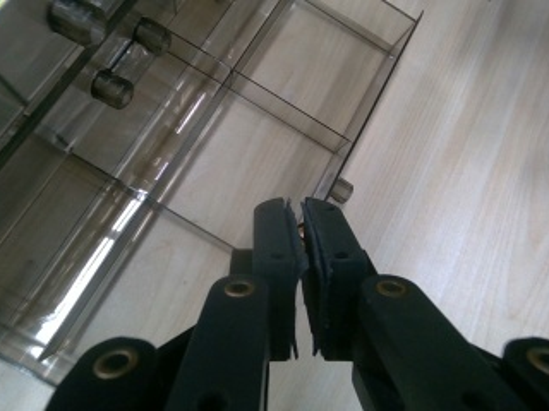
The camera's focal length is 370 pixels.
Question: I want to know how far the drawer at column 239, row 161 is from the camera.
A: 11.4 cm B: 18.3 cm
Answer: B

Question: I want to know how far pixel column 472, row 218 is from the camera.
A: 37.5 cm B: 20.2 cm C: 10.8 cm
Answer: B

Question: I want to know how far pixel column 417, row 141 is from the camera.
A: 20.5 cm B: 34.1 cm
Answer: A

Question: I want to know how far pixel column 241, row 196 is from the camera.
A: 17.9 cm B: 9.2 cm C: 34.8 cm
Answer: A

